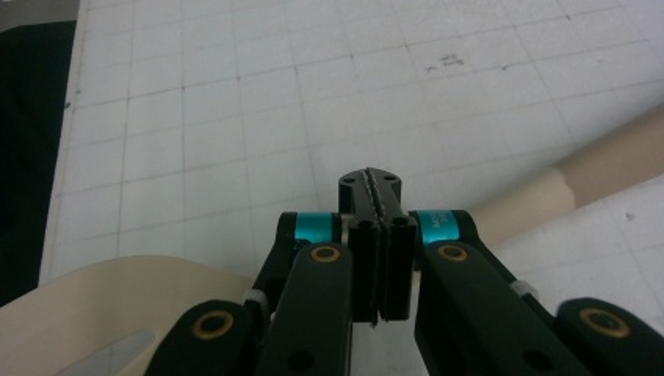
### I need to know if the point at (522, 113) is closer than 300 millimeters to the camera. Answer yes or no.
Yes.

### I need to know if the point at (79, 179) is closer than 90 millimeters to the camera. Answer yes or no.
No.

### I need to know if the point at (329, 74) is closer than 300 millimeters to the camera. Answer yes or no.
Yes.

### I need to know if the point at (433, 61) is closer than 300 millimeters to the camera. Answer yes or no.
Yes.

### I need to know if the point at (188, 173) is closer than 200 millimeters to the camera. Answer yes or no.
Yes.

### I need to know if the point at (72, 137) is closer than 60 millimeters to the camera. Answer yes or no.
No.

